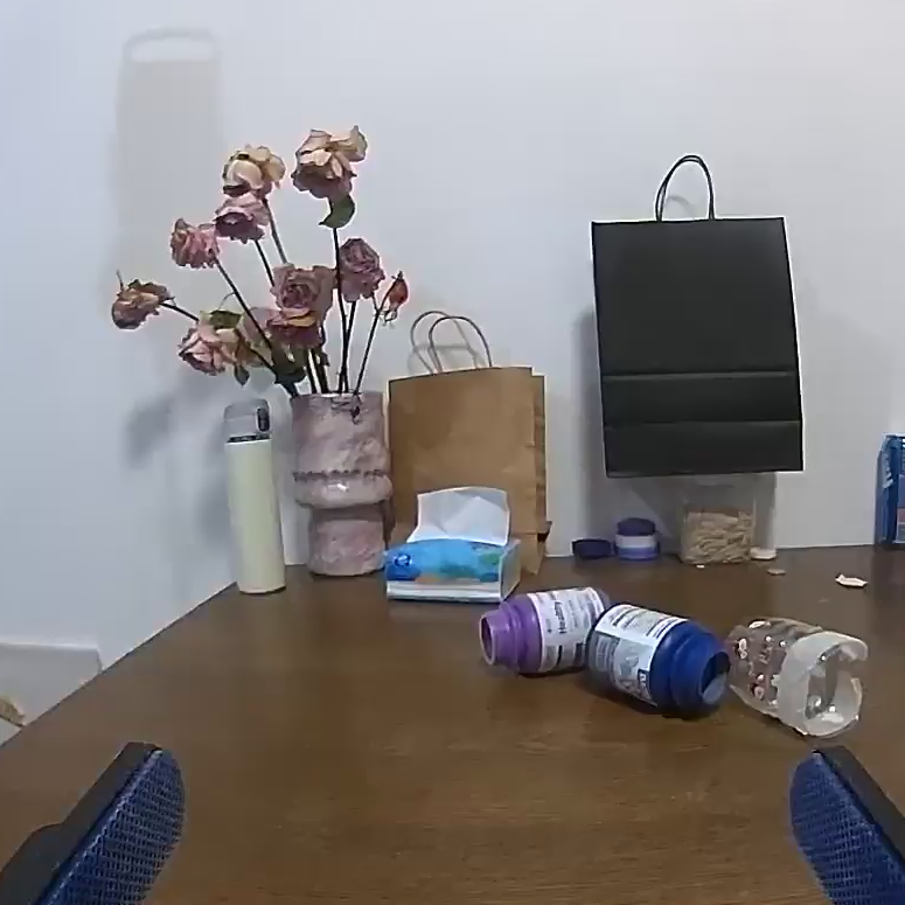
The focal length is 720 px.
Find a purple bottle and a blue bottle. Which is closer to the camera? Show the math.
Purple bottle: pixel (537, 632), depth ~ 54.4 cm
Blue bottle: pixel (661, 659), depth ~ 46.1 cm
Comparison: 46.1 < 54.4
Answer: blue bottle
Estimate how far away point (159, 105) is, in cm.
91.5
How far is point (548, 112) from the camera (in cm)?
89.0
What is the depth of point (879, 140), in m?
0.851
